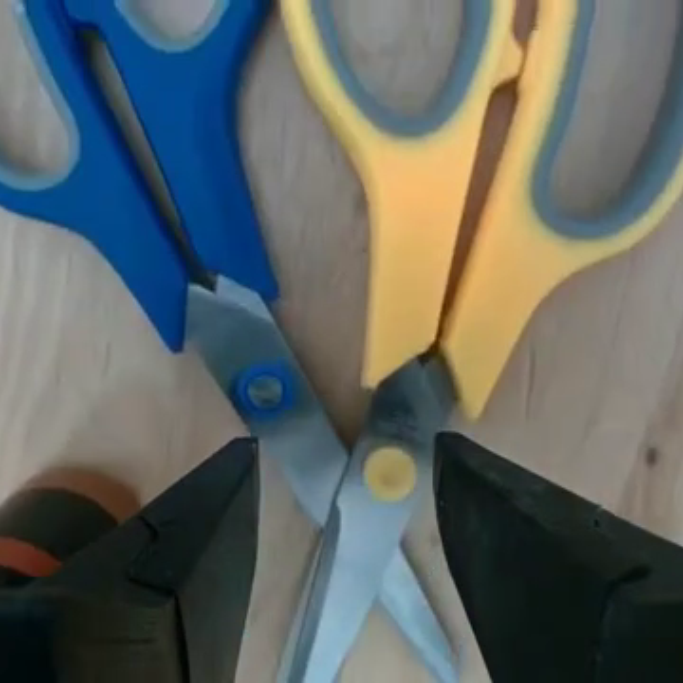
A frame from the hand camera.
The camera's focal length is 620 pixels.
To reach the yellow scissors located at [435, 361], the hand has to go right.
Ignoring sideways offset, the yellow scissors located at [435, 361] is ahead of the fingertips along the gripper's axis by 6mm.
